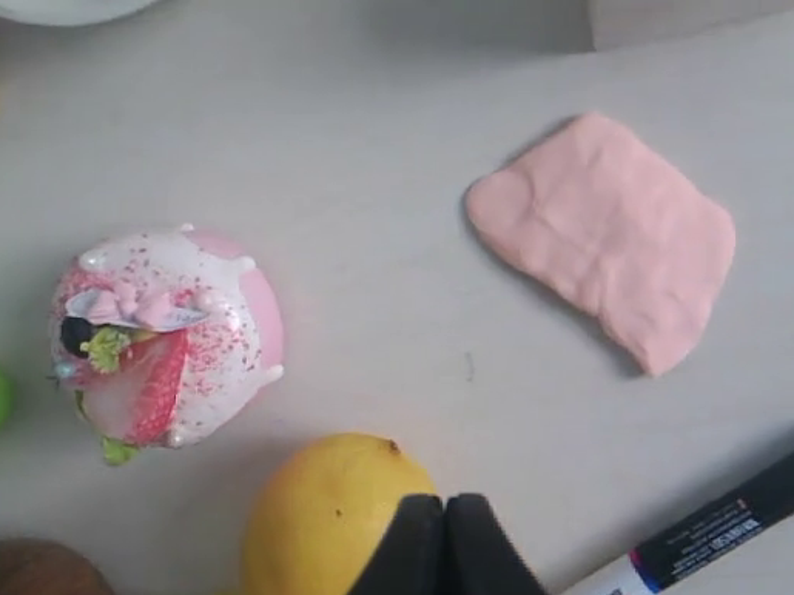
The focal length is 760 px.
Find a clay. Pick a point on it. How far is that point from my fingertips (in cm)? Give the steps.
Where the fingertips would meet: at (446, 553), depth ≈ 12.0 cm
Clay: at (591, 215), depth ≈ 22.8 cm
Ahead = object depth − fingertip depth = 22.8 − 12.0 = 10.8 cm
Right of the fingertips ≈ 4.5 cm
Down from the fingertips ≈ -7.1 cm
Total distance = √(ahead² + right² + down²) = √(10.8² + 4.5² + (-7.1)²) = 13.7 cm
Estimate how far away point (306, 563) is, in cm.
21.0
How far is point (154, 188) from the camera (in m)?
0.259
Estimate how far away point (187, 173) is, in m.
0.256
